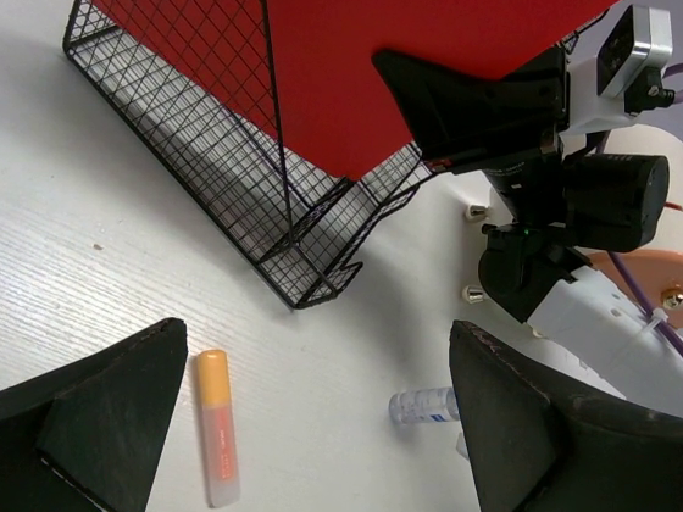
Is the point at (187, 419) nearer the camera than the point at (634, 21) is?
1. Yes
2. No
2.
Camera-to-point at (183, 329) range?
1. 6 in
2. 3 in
1.
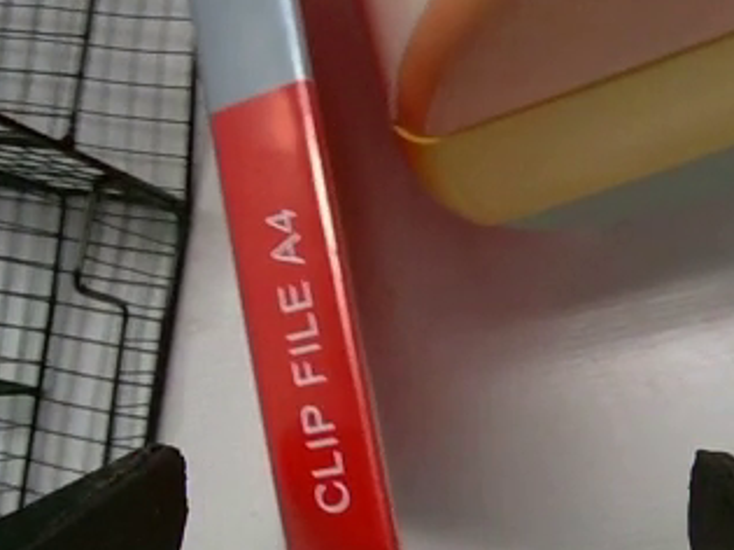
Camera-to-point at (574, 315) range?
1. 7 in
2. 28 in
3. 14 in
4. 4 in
3.
